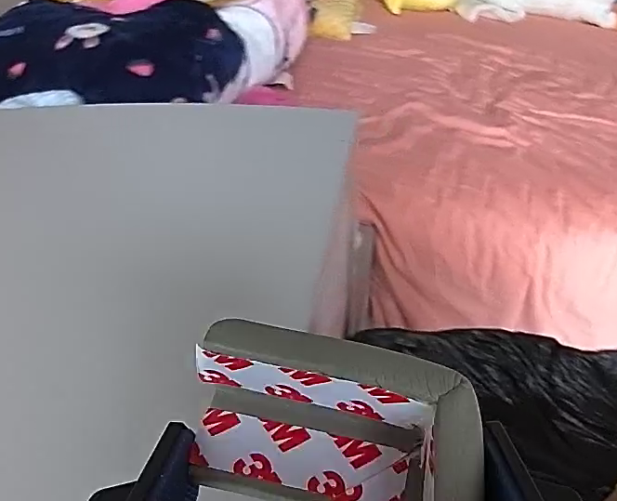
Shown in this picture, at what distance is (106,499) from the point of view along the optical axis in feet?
0.286

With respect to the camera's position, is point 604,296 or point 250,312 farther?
point 604,296

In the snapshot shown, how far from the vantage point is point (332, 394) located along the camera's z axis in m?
0.107

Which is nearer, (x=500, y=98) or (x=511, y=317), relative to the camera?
(x=511, y=317)

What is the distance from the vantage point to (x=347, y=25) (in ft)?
3.945

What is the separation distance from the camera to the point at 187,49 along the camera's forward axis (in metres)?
0.528

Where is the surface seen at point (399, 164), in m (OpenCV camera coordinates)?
(0.129, -0.124, 0.814)

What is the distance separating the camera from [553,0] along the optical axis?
130.3cm

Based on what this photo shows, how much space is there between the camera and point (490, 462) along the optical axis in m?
0.095

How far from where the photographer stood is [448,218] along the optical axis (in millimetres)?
772

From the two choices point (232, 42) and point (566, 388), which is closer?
point (566, 388)

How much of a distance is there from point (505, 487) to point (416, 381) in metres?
0.026

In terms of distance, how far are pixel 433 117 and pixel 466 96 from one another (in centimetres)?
11.8

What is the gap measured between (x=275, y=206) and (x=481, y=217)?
53.2cm

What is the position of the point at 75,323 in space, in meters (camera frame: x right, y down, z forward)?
(-0.107, 0.031, 0.247)

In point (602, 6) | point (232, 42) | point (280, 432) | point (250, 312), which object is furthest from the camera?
point (602, 6)

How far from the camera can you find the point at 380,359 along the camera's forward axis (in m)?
0.106

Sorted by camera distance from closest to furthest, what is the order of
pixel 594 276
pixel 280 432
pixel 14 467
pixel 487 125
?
pixel 280 432, pixel 14 467, pixel 594 276, pixel 487 125

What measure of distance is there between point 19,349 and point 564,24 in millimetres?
1483

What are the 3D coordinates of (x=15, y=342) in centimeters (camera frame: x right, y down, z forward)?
(-13.6, 3.9, 23.8)

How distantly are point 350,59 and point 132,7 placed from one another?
552 mm

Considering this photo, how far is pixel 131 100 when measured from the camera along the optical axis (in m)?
0.491

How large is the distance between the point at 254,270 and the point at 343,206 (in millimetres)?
75
